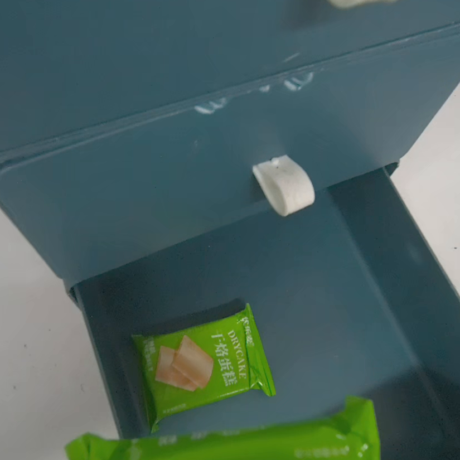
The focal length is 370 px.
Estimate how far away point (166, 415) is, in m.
0.217
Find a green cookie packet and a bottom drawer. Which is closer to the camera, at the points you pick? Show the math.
Green cookie packet: at (203, 364), depth ≈ 22.3 cm
Bottom drawer: at (367, 327), depth ≈ 25.5 cm
Comparison: 22.3 < 25.5
Closer: green cookie packet
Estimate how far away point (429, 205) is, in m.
0.308
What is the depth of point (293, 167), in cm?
15.6
